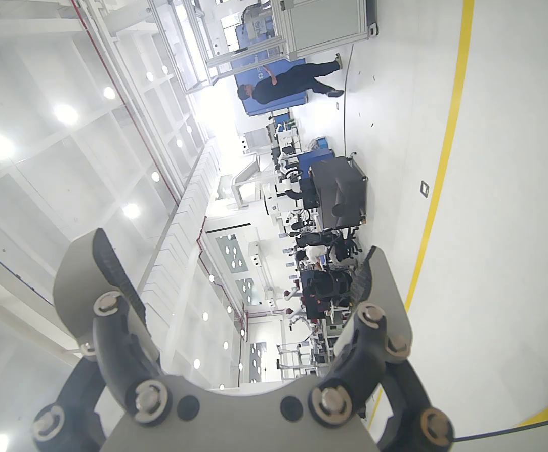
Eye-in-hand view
Prompt: Which object lies further away from the lens, the point at (481, 70) or the point at (262, 131)?
Response: The point at (262, 131), by depth.

Prompt: Which is further off, the point at (491, 283) or the point at (303, 84)?
Response: It's the point at (303, 84).

Prompt: Measure the straight-line distance from the point at (510, 268) to the point at (481, 70). (in meters) Roughly is fine.
Response: It comes to 0.9 m.

Prompt: Which one is closer up, the point at (144, 244) or the point at (490, 170)?
Response: Pretty sure it's the point at (490, 170).

Prompt: What distance is the point at (510, 268) from the camera at, in meters? Roughly is fine.
Response: 1.1 m, roughly.

